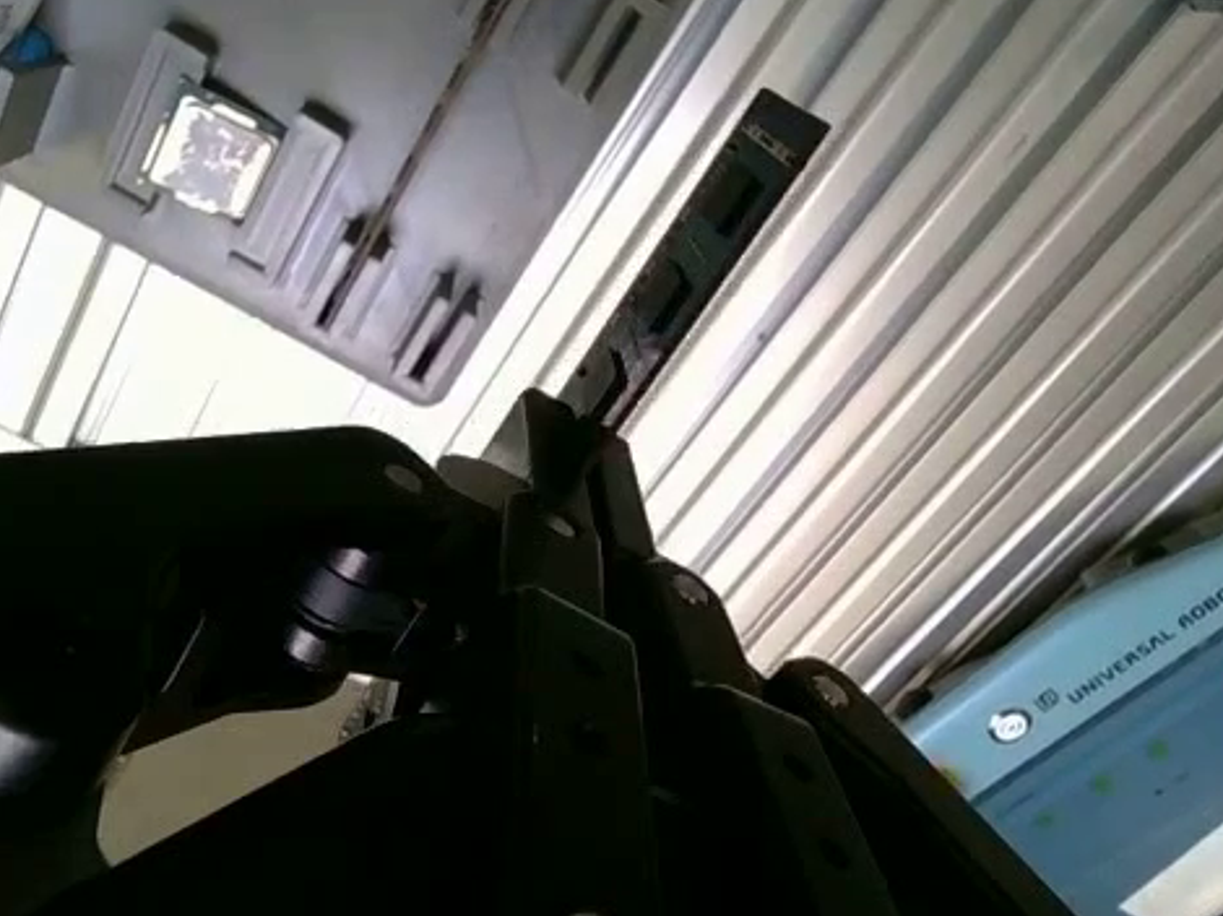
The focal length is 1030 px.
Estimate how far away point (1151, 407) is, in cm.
38.7
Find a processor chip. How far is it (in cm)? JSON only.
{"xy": [214, 152], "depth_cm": 32.8}
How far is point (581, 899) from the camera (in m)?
0.07
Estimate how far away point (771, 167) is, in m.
0.13
